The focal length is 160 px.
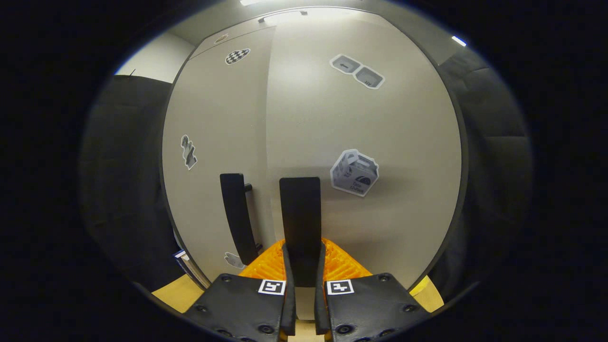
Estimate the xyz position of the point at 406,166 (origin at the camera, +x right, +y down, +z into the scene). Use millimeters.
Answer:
(116, -11, 146)

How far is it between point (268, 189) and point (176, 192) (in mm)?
201

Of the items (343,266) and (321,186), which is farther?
(321,186)

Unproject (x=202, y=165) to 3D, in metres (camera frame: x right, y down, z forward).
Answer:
(-0.155, -0.016, 0.195)

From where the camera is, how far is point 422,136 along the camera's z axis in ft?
0.454

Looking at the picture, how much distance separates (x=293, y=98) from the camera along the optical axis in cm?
15.3

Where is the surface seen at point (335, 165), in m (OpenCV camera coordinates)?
(0.032, -0.011, 0.157)

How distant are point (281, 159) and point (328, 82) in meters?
0.115

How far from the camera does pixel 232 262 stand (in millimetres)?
218

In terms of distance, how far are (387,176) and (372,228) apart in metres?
0.071

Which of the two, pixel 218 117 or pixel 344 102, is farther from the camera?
pixel 218 117

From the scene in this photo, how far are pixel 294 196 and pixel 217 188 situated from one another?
0.138 m

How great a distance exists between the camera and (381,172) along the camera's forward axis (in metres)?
0.151

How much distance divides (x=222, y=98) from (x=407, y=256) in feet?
1.259

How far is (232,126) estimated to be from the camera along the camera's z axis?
181 mm

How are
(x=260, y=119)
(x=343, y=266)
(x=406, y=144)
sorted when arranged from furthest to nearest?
(x=260, y=119)
(x=406, y=144)
(x=343, y=266)

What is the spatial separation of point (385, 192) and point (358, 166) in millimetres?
45

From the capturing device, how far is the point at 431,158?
0.139 metres

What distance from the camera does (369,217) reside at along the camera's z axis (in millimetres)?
157

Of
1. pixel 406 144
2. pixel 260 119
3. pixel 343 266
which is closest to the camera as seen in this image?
pixel 343 266

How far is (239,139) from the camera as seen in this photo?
0.596 feet

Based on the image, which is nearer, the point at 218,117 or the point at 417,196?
the point at 417,196

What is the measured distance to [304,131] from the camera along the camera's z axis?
0.512 feet
